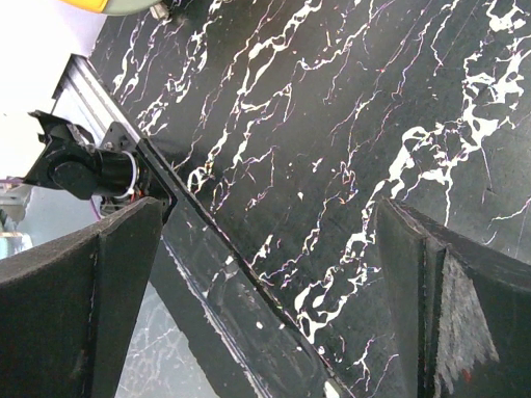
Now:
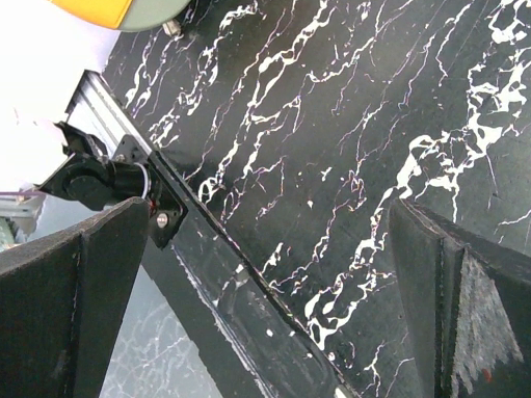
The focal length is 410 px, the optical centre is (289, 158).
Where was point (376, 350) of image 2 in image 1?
[366, 345]
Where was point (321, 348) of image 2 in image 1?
[311, 342]
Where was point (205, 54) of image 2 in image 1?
[194, 39]
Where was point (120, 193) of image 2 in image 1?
[107, 182]
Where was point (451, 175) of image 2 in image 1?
[445, 168]
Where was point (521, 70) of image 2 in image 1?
[518, 59]
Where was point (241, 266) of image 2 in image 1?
[231, 258]
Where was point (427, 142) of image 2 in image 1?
[421, 134]
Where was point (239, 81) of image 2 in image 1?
[229, 68]
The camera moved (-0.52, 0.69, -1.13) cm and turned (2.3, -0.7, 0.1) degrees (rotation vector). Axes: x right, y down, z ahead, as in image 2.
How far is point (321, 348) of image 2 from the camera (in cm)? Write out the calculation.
Match in image 1: (311, 342)
Lens distortion: small
Corrected for the turn = (311, 342) rotated by (-2.3, 0.7, -0.1) degrees = (317, 362)
Disparity in y = 362 - 348 = 14 px
Pixels from centre = 362 - 158 = 204 px
Depth = (focal length * move down - pixels from centre * move ahead) / disparity = (410 * 0.69 - 204 * (-1.13)) / 14 = (282.9 - (-230.52)) / 14 = 513.42 / 14 = 36.7 cm
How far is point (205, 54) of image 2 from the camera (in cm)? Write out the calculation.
Match in image 1: (194, 39)
Lens distortion: small
Corrected for the turn = (194, 39) rotated by (-2.3, 0.7, -0.1) degrees = (200, 57)
Disparity in x = 200 - 205 = -5 px, too small to triangulate
Depth ≈ 55.5 cm
